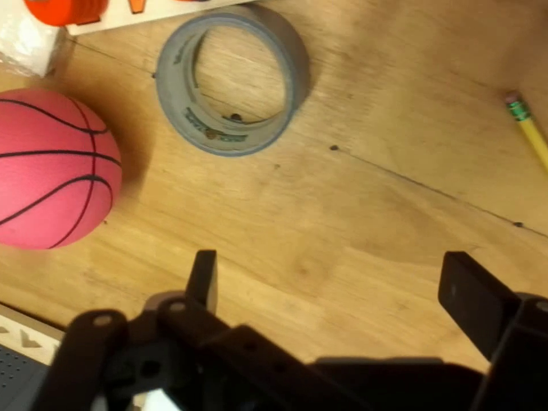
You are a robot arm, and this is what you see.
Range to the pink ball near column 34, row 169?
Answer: Roughly 0.267 m.
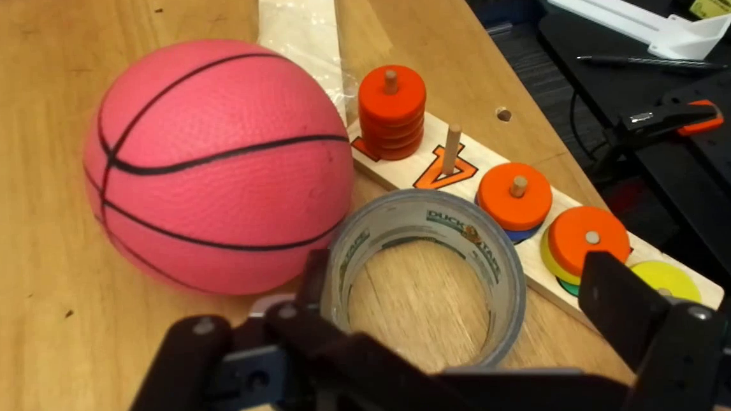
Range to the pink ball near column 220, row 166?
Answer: Roughly 0.166 m.
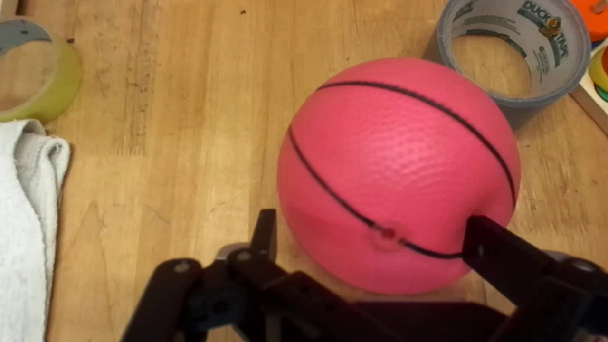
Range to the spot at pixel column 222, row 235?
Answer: Roughly 0.240 m.
